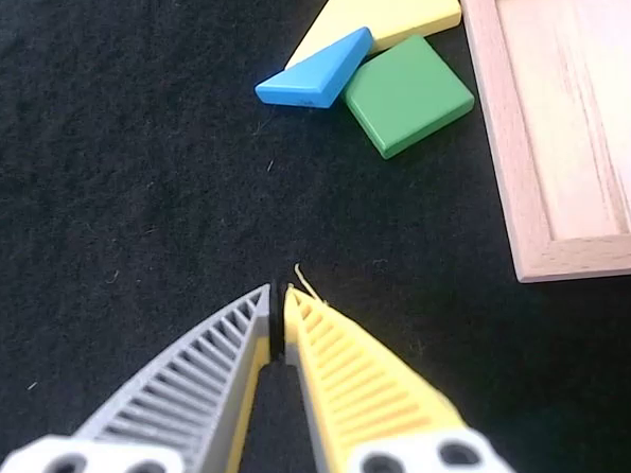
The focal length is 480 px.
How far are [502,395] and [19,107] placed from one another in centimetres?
22.3

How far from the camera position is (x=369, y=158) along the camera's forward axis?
0.174 m

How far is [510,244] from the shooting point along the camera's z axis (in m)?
0.156

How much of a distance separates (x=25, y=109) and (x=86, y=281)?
89 millimetres

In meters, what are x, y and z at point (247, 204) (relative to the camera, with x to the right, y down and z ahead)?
(-0.025, -0.012, 0.177)

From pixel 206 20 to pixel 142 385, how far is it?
0.545 feet

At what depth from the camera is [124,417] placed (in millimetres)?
87

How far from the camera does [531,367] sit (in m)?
0.147

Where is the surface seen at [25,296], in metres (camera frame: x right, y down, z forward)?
(-0.110, 0.023, 0.182)

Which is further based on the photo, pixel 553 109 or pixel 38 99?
pixel 38 99

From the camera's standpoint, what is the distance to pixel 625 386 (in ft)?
0.464

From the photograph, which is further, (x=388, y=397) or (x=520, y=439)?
(x=520, y=439)

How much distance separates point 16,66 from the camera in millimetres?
217

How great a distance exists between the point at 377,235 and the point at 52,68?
0.544 ft

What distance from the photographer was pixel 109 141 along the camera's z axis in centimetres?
19.6

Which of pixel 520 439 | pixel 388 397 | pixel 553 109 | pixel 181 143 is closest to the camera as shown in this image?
pixel 388 397

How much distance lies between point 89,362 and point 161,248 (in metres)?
0.046

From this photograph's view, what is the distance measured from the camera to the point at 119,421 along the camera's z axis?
85 mm

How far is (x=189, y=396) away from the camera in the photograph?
93mm

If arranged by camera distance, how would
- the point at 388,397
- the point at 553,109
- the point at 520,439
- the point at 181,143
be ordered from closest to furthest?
the point at 388,397
the point at 520,439
the point at 553,109
the point at 181,143

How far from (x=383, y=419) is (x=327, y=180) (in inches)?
3.98

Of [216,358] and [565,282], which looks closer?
[216,358]

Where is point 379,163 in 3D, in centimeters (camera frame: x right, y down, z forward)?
(2.3, -2.6, 17.3)
